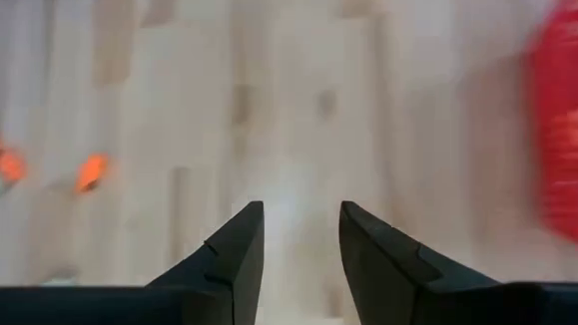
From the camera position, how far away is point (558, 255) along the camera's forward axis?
0.21 metres

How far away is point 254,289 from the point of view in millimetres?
84

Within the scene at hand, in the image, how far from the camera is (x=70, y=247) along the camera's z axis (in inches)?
10.50

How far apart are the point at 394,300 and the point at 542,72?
0.21 meters

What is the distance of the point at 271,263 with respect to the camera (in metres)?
0.24

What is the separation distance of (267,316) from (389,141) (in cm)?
15.3

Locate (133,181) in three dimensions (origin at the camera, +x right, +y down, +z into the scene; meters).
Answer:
(-0.130, 0.016, 0.266)

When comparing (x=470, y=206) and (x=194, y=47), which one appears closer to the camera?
(x=470, y=206)

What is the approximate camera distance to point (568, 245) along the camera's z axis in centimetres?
20.8

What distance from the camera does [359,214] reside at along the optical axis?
95 millimetres

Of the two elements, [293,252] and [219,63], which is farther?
[219,63]

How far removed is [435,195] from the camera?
22.5cm

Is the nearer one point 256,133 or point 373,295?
point 373,295

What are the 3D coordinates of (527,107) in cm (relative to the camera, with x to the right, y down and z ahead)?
(16.1, -3.7, 22.4)

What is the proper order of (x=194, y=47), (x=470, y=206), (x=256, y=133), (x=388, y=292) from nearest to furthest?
1. (x=388, y=292)
2. (x=470, y=206)
3. (x=256, y=133)
4. (x=194, y=47)

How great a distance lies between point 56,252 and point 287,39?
0.26 metres

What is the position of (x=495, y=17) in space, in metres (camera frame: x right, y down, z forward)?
(0.148, -0.104, 0.238)

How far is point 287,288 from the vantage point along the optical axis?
23.2cm

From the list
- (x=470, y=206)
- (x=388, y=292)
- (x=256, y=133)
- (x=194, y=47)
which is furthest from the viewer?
(x=194, y=47)

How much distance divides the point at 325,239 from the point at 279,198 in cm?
4.5

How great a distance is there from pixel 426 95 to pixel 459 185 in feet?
0.22

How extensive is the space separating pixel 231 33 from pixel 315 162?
0.13 m

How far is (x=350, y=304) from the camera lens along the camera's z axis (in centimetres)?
22.3
